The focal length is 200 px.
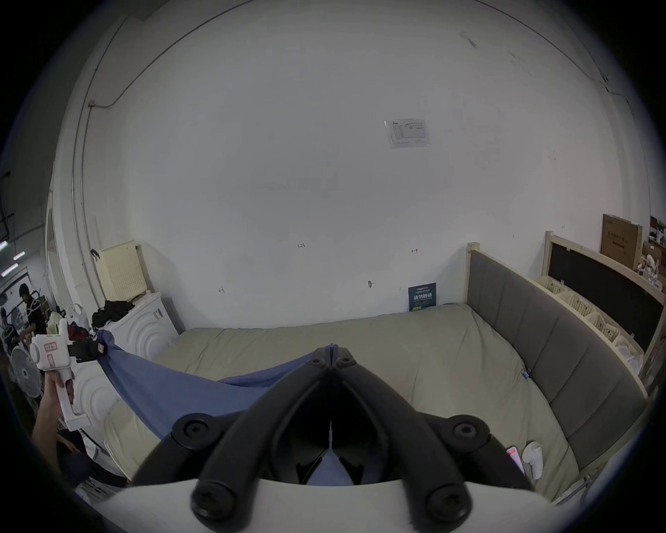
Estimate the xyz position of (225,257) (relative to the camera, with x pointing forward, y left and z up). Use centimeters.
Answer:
(112.9, 67.7, 5.8)

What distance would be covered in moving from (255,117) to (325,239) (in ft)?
2.70

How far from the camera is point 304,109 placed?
825 millimetres

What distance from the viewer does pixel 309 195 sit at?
978mm

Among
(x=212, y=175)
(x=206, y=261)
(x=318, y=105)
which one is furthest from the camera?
(x=206, y=261)

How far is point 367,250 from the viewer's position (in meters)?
1.05

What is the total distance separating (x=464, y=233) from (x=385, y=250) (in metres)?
0.48

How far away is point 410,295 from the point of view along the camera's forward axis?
1.11 meters

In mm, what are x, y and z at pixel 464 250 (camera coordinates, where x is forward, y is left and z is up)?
(987, -766, 98)

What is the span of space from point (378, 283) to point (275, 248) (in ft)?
2.03

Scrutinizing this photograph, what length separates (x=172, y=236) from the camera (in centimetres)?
112.0

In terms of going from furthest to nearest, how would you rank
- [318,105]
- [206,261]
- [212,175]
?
[206,261] > [212,175] > [318,105]

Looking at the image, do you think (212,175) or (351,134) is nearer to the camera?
(351,134)

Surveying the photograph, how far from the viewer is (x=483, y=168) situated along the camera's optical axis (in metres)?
0.82

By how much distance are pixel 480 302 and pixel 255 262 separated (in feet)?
4.15

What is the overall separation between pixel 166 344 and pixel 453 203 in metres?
2.20

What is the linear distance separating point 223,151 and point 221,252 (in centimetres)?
63.0

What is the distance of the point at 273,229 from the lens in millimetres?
1051

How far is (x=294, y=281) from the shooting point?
1.14m

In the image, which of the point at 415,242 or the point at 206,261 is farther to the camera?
the point at 206,261

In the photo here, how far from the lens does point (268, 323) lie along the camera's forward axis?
4.097ft

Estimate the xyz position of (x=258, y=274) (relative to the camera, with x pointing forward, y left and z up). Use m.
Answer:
(1.144, 0.453, -0.048)
